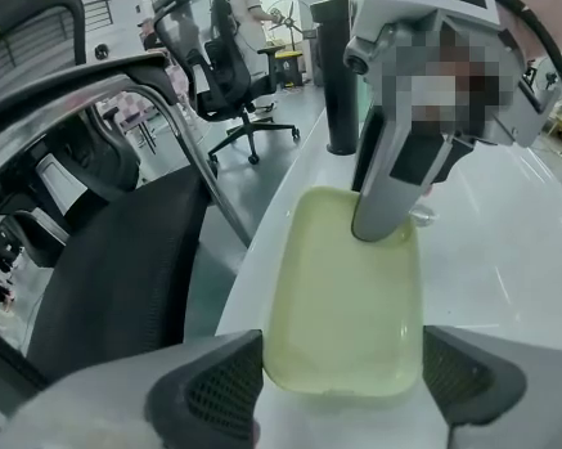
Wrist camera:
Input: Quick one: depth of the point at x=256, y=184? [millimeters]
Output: 1130 mm
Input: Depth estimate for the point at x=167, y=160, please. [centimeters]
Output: 183.7 cm
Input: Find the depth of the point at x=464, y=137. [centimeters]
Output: 9.5 cm
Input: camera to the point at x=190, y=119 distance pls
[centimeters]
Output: 233.4 cm
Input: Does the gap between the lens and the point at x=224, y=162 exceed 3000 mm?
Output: No
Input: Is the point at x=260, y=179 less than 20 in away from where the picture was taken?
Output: No
